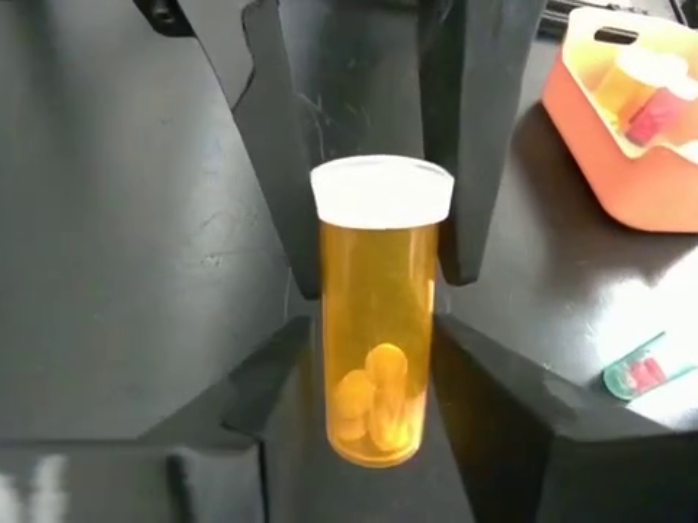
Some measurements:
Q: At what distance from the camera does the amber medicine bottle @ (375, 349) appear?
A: 0.09 m.
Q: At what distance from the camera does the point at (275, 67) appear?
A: 0.08 m.
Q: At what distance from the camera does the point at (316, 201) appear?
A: 0.08 m.
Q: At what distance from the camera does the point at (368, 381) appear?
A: 0.09 m.
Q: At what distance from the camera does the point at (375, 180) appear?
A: 0.08 m.
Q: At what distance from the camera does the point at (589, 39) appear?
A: 0.43 m.
